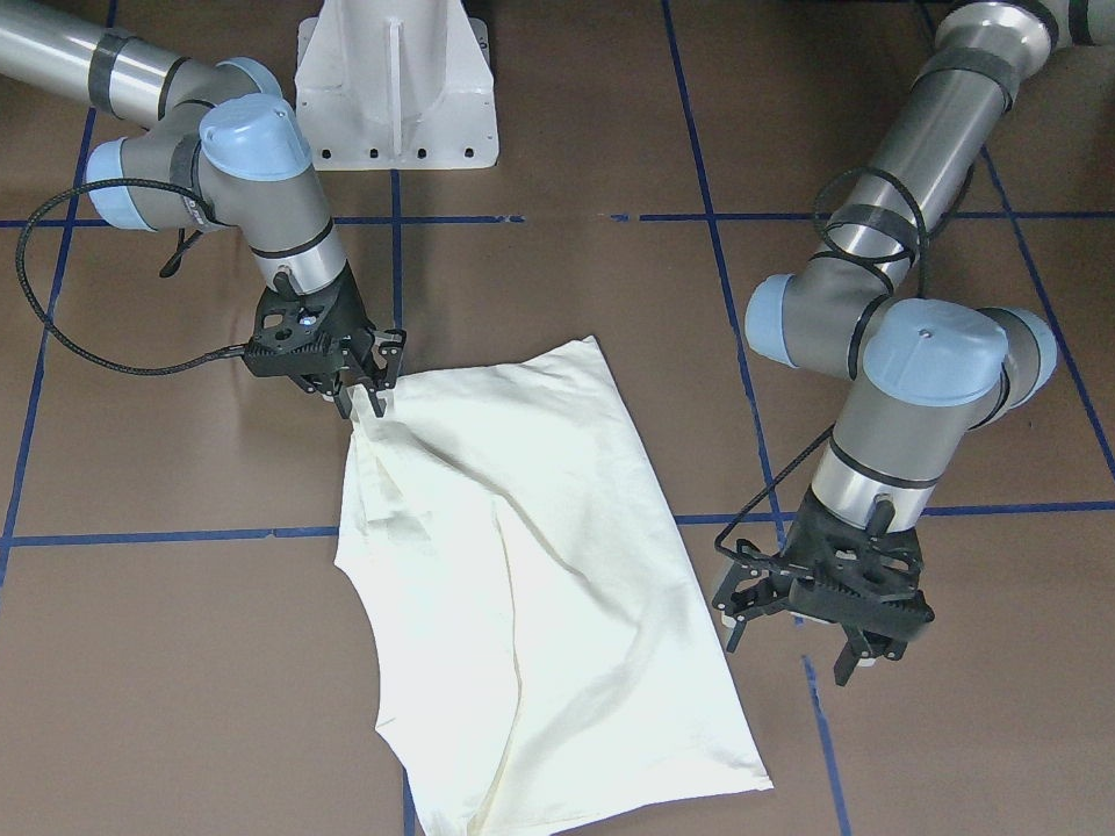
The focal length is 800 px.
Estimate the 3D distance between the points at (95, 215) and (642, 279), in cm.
67.1
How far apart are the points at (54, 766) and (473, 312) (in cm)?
62.7
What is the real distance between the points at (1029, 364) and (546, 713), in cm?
48.6
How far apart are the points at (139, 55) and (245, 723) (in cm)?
62.8
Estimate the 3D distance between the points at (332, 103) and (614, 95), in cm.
38.7
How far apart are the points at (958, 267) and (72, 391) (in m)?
1.076
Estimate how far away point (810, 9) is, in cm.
119.3
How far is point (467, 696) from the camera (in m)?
0.762
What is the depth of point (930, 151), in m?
0.676
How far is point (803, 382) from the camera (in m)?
0.928
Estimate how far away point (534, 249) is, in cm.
99.0
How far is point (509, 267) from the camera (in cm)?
97.2
